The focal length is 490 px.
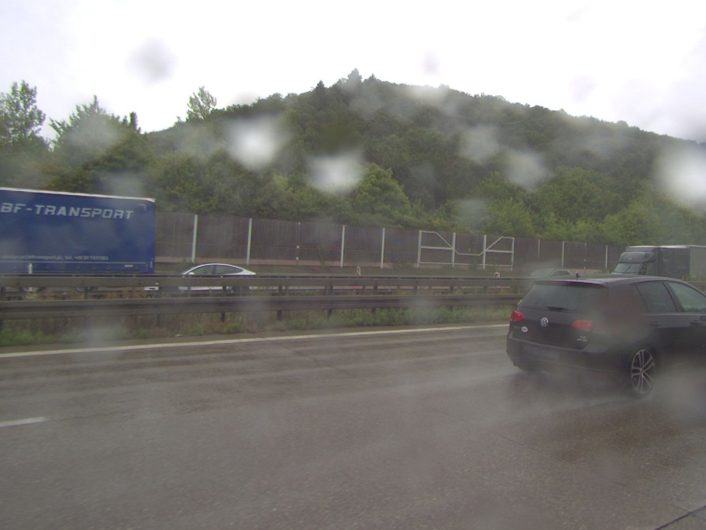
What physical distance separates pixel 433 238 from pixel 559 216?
19.2 m

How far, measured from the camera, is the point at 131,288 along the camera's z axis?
10.5 meters

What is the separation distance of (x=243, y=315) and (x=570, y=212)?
63110 millimetres

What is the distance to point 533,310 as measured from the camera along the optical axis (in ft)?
16.2

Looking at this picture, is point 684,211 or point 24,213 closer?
point 24,213

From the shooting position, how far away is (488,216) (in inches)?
2024

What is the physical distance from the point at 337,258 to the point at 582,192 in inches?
1855

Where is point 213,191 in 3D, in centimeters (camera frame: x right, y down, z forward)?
(-998, -506, 3495)

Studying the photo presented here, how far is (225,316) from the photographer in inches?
418

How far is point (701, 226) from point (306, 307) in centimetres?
8372

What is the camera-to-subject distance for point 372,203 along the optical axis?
44298 millimetres

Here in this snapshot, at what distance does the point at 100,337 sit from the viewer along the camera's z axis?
8.86 meters

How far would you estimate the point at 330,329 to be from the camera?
10334 millimetres

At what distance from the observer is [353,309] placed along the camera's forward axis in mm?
12966

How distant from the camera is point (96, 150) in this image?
31.4 m

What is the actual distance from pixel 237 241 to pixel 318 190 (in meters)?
7.92

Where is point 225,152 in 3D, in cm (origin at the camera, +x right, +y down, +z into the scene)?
(-974, -823, 3706)

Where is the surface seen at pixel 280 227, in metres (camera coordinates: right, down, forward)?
(-5.67, -2.79, 37.97)

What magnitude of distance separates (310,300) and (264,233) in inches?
1044

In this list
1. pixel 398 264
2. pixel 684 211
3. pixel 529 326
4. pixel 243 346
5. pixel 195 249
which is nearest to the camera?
pixel 529 326

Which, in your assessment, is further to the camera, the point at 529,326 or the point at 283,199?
the point at 283,199

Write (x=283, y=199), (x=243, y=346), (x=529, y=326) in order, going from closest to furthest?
(x=529, y=326) → (x=243, y=346) → (x=283, y=199)

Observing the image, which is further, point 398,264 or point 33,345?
point 398,264
